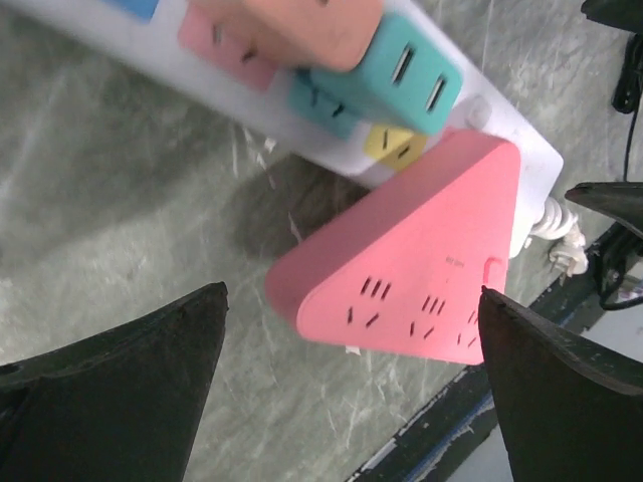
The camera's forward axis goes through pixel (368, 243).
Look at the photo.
Relative to the camera, what is the 3D location of the white power strip? Give three values in mm along the axes x right, y down, z forward. (-69, -61, 129)
Express the socket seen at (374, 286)'s location in a fingertip-centered frame whose axes match the camera (x right, y down, z forward). Units: mm. (9, 1, 36)
